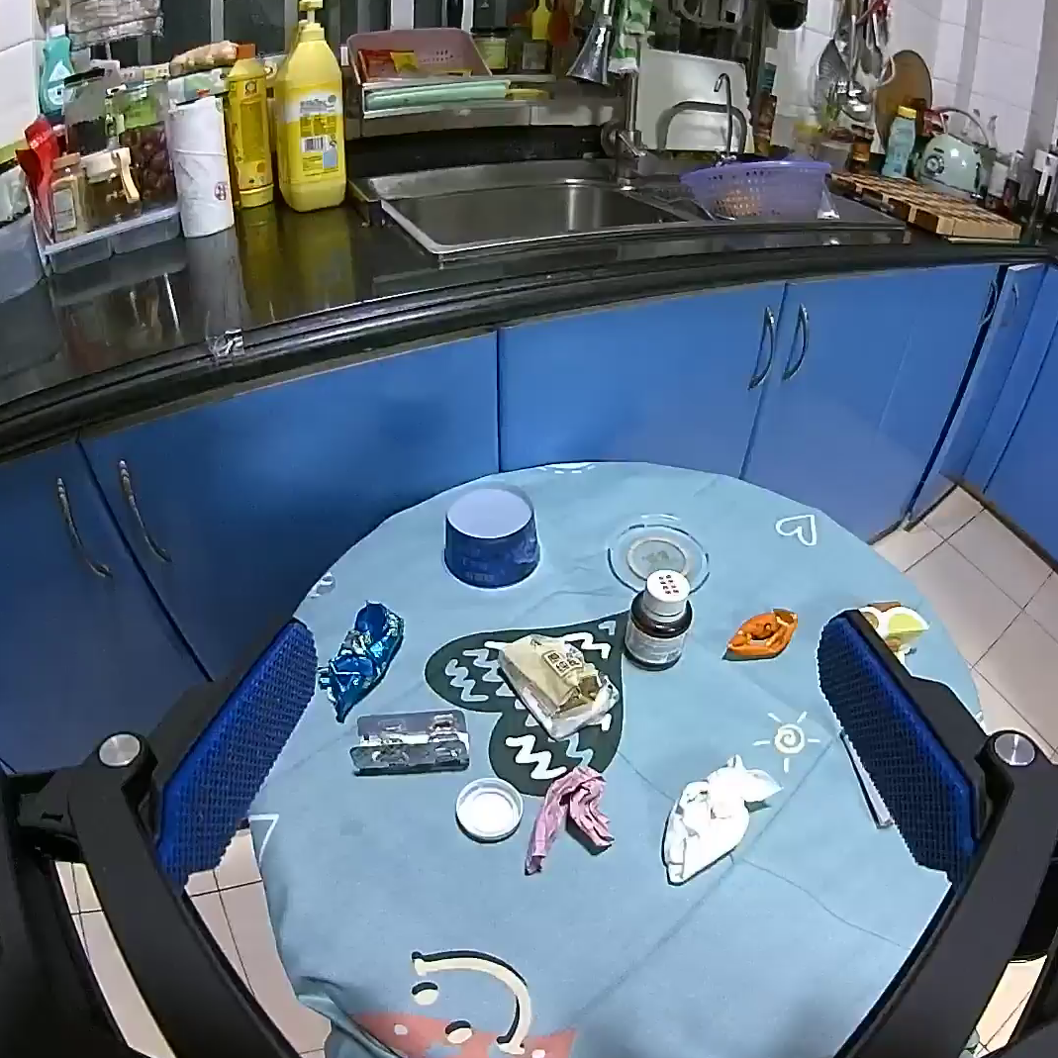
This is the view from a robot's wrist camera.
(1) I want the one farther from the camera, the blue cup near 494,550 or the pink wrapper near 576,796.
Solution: The blue cup
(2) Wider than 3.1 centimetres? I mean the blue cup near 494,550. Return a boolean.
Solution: True
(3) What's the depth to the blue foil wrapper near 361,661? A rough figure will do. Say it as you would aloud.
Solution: Thirty-nine centimetres
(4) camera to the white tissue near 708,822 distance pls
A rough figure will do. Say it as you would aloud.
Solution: Thirty-one centimetres
